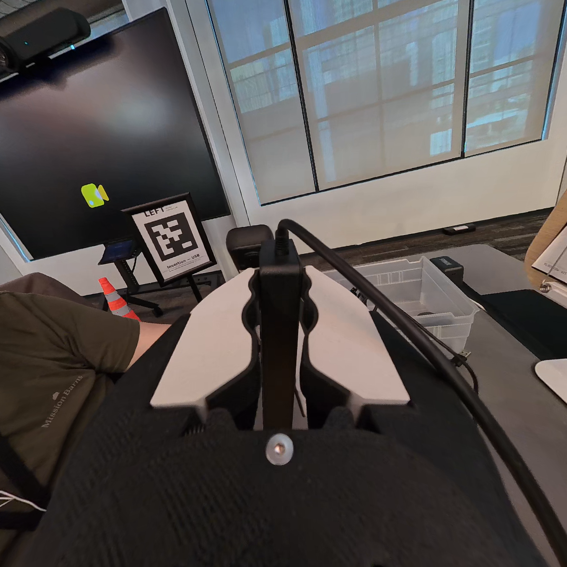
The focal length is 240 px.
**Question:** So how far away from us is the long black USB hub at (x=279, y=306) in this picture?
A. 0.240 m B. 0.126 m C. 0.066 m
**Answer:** B. 0.126 m

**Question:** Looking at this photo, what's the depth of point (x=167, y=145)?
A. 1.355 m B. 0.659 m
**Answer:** A. 1.355 m

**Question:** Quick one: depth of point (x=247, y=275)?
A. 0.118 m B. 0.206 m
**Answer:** A. 0.118 m

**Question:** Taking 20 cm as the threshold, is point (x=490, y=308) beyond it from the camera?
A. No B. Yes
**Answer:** B. Yes

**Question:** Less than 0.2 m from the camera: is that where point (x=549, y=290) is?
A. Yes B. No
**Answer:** B. No

